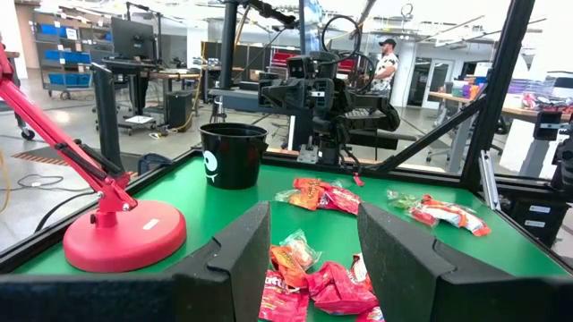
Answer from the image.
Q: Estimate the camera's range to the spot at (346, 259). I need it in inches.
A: Approximately 15.9 in.
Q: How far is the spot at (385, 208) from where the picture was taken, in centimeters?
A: 57.4 cm or so.
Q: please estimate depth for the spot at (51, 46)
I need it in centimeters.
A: 462.7 cm.
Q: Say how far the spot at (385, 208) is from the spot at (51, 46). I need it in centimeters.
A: Around 604.6 cm, point to point.
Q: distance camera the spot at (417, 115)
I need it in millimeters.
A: Looks like 4457 mm.
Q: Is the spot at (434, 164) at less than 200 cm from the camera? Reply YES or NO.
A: NO
